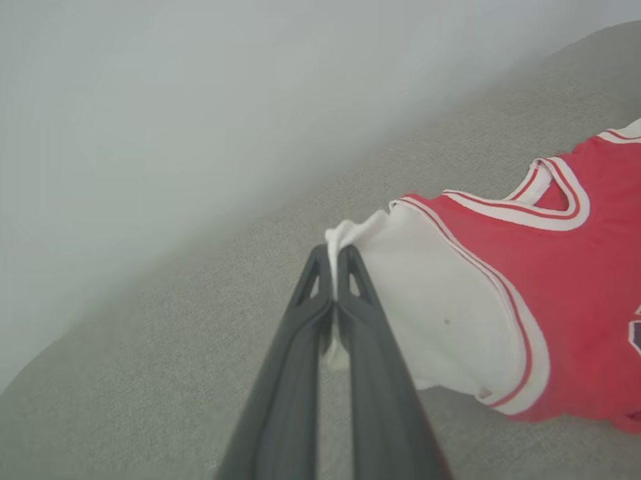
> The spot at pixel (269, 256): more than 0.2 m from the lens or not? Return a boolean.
true
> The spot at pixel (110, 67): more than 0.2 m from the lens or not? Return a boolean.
true
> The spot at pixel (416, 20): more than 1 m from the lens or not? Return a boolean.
false
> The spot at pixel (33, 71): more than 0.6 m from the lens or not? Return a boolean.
false
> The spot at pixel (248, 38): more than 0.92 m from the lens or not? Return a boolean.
false
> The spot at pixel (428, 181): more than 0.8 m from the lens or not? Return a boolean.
false
